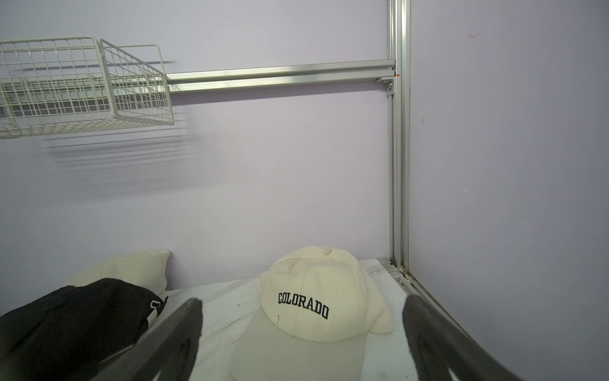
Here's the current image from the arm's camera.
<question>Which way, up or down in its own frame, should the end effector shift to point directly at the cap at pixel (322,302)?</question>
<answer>Down.</answer>
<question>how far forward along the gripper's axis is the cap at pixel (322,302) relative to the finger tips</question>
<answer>Roughly 145 millimeters.</answer>
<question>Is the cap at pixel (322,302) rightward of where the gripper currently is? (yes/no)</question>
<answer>Yes.</answer>
